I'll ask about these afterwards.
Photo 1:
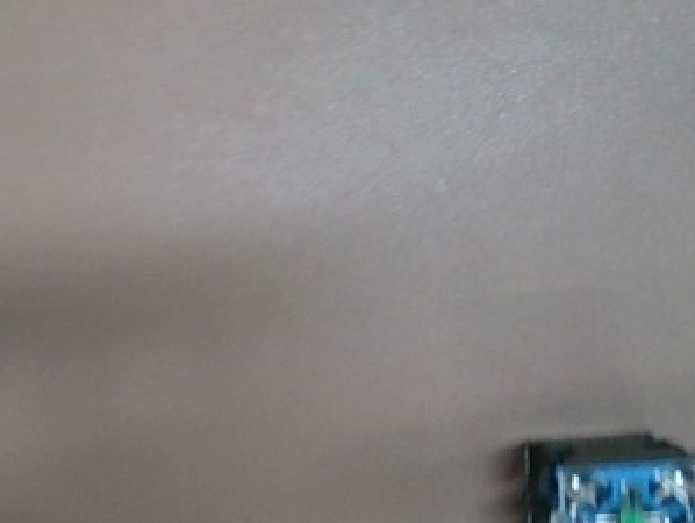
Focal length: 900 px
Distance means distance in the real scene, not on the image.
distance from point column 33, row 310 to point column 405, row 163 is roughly 10.0 cm
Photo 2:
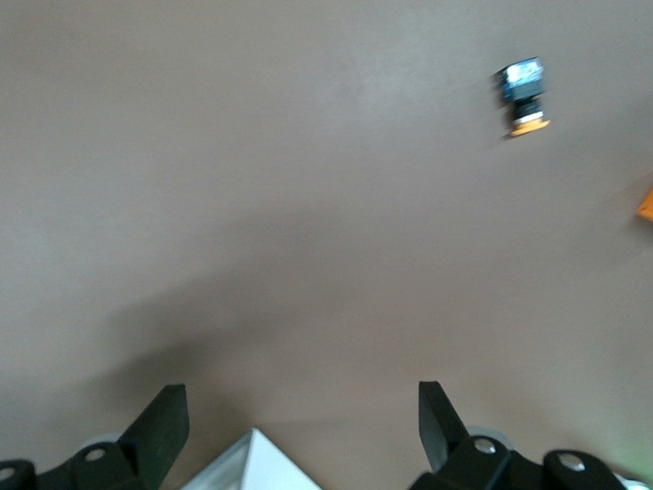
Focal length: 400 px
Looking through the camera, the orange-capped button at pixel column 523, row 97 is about 44.3 cm away.
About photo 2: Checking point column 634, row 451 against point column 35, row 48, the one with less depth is point column 35, row 48.
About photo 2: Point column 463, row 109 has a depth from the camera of 46.9 cm.
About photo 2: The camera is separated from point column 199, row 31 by 44.0 cm.
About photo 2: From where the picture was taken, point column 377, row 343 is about 53.5 cm away.
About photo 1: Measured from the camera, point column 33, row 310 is 22.0 cm away.
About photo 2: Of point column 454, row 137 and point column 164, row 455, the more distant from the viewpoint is point column 454, row 137.
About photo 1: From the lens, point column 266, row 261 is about 22.7 cm away.
